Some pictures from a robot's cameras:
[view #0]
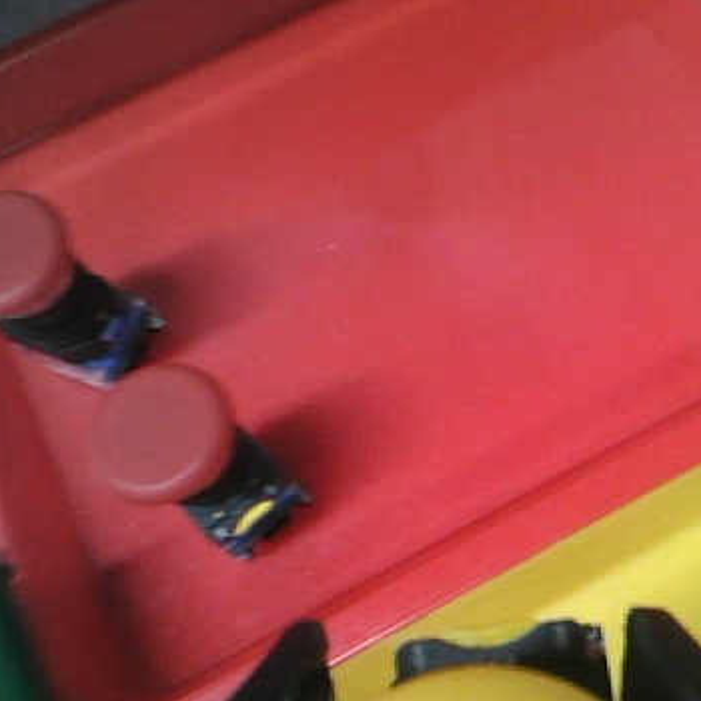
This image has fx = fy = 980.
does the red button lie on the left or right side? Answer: left
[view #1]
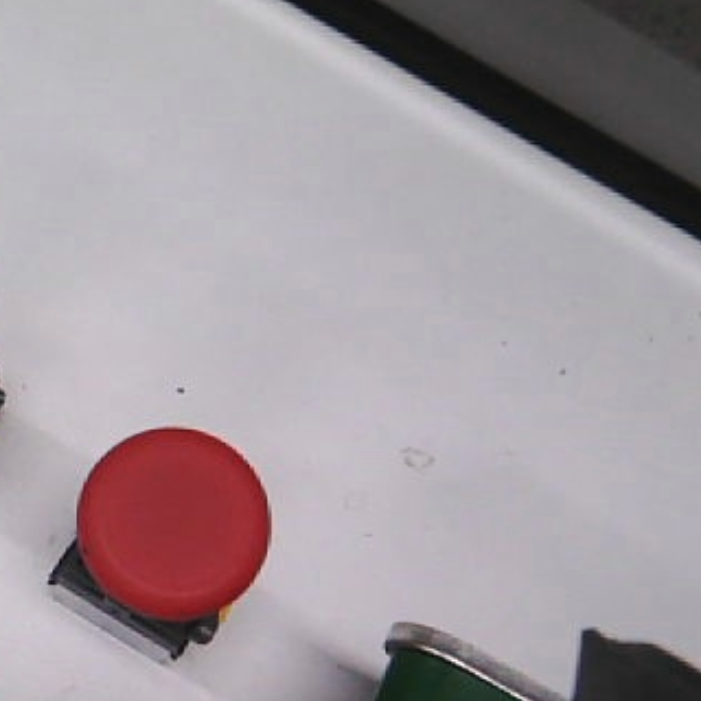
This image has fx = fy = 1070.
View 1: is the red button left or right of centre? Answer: left
